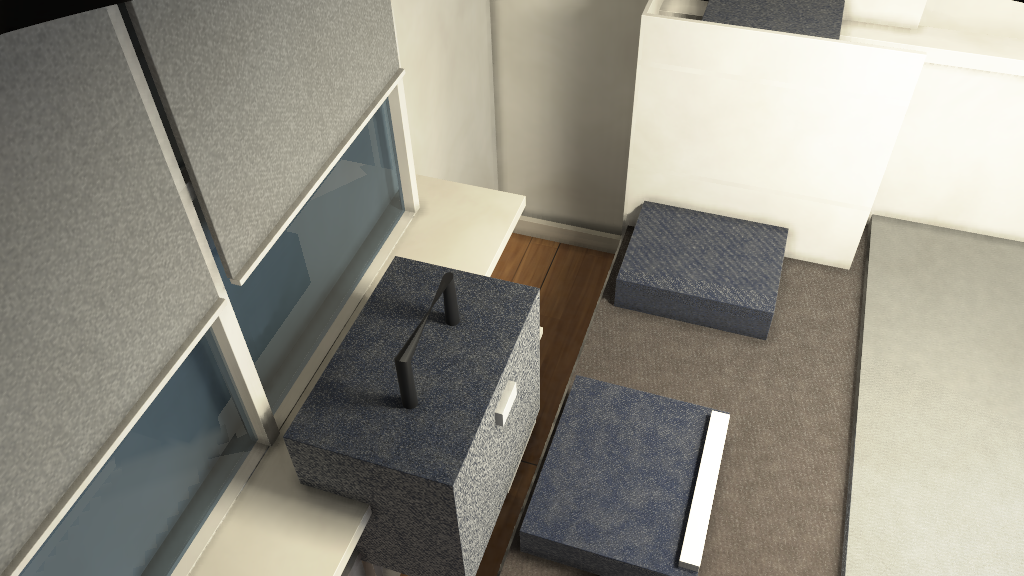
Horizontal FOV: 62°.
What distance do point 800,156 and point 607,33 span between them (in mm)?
866

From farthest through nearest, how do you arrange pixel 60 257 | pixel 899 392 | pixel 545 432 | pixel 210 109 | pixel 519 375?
pixel 545 432, pixel 899 392, pixel 519 375, pixel 210 109, pixel 60 257

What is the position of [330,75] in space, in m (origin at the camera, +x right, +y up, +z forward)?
(-0.405, 0.474, 1.915)

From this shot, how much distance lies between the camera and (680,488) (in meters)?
2.258

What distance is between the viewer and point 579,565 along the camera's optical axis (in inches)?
86.97

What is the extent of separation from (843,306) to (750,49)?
0.916m

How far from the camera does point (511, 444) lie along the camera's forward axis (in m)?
2.253

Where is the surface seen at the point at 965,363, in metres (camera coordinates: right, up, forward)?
(1.372, -0.228, 2.600)

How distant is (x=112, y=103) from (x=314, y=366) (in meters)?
1.068

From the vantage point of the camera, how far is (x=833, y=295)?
2877 millimetres

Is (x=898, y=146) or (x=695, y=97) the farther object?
(x=898, y=146)

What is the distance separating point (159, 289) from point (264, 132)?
395 millimetres

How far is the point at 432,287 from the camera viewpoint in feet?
7.152

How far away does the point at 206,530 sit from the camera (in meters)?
1.926

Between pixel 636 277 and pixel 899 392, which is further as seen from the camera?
pixel 636 277

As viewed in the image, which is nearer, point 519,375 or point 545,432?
point 519,375

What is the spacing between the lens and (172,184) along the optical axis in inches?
58.11

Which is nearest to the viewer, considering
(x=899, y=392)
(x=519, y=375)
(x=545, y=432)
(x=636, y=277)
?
(x=519, y=375)

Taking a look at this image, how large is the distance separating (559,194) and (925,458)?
6.155 ft

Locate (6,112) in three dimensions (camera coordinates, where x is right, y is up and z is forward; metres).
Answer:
(-0.661, 0.230, 1.124)

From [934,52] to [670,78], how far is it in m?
0.784

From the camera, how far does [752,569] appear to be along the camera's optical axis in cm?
221.3

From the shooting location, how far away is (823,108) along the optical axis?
2.574m
